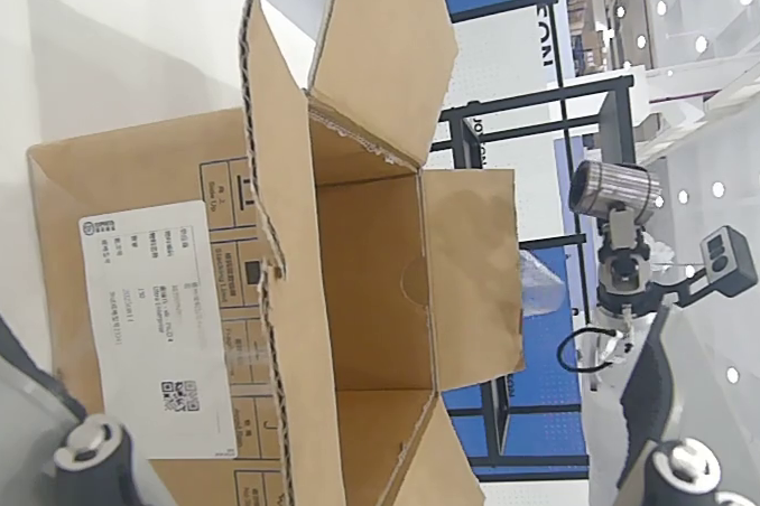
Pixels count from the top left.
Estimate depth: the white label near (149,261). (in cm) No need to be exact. Approx. 26 cm.
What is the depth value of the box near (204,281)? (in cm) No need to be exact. Approx. 26 cm.
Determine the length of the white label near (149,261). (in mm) Approx. 128 mm.
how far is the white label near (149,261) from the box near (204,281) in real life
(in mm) Approx. 31 mm.
